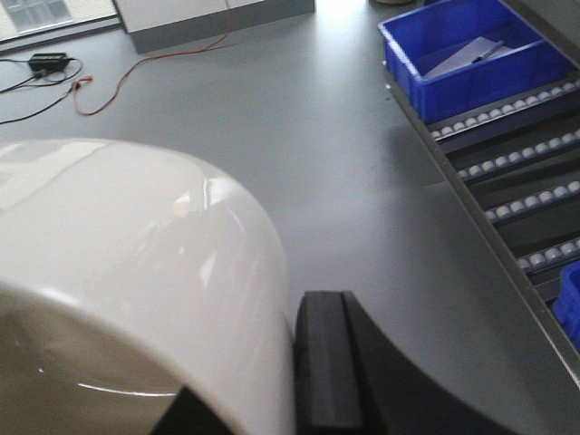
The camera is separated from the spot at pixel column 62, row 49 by 90.9 in.
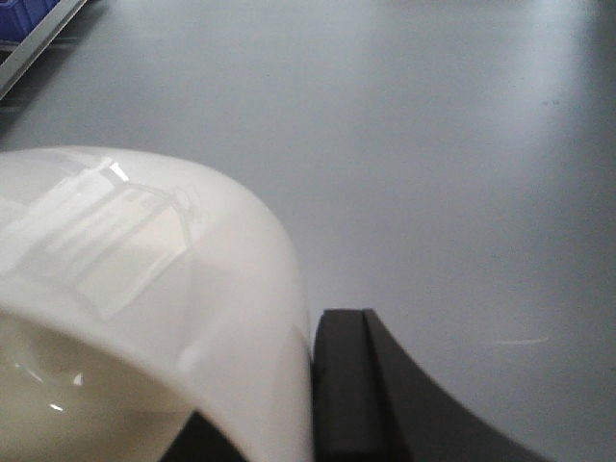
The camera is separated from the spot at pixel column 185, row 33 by 89.5 in.
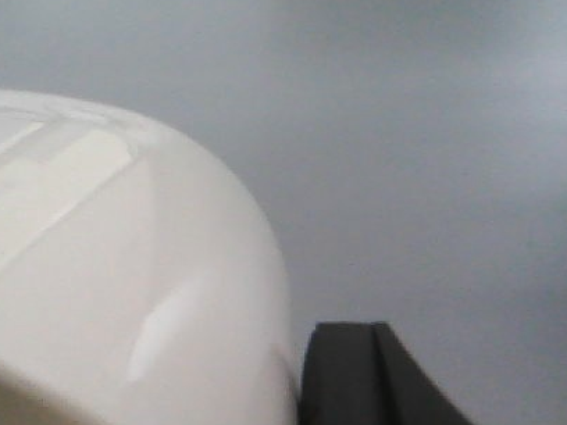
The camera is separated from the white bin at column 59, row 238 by 3.3 in.
